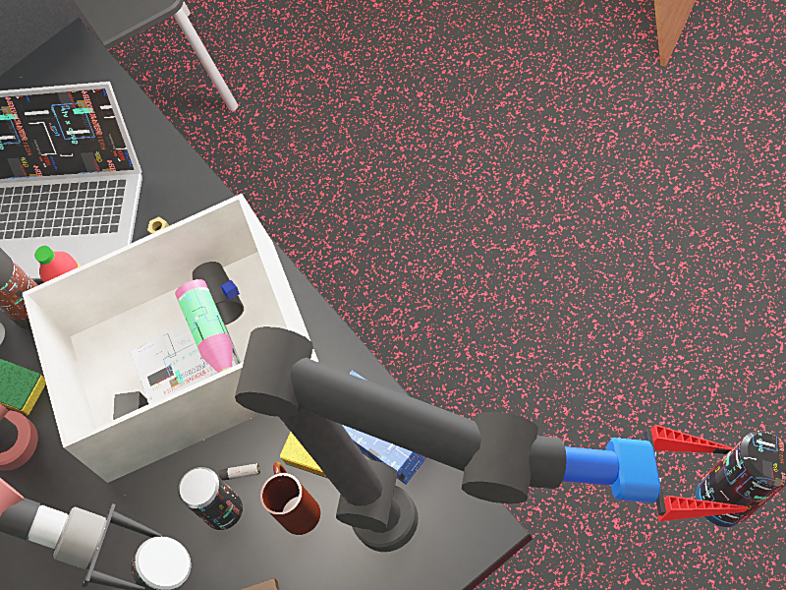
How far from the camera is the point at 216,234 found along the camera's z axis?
235.4cm

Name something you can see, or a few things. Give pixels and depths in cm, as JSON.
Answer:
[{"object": "battery", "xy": [239, 472], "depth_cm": 224.4}, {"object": "can", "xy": [160, 564], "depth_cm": 207.0}]

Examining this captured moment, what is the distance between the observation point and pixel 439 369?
10.807ft

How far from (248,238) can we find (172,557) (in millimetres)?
586

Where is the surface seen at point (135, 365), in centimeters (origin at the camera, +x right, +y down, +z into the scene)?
(-42.9, 11.7, 231.7)

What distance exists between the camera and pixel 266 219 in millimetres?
3594

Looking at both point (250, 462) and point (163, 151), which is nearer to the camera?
point (250, 462)

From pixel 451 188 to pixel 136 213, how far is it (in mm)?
1157

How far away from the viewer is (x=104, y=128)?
2.509m

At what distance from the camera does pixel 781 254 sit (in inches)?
127.00

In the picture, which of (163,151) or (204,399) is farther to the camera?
(163,151)

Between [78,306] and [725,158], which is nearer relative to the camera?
[78,306]

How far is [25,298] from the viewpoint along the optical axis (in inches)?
90.69

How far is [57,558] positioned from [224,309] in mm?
547

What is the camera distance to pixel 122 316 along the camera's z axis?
96.26 inches

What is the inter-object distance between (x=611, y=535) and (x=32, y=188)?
1.420m

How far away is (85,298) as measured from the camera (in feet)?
7.785

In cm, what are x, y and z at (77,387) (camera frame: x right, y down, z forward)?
(-53.3, 15.7, 235.1)
